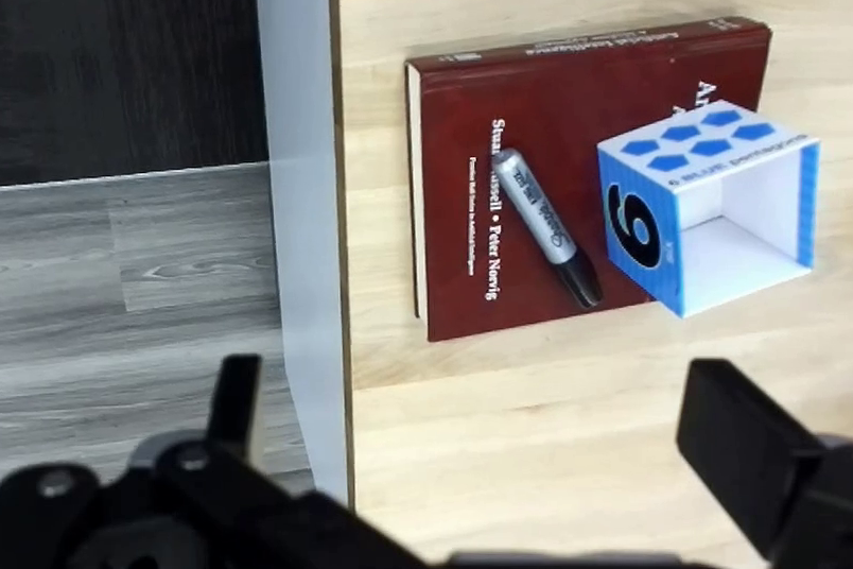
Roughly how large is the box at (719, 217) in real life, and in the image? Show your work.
True size ≈ 12.6 cm
Edge pixels: (683, 112), (746, 294)
Size in the image = √((746 − 683)² + (294 − 112)²) = 193 px
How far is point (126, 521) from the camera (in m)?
0.111
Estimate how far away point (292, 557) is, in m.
0.087
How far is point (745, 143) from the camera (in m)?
0.464
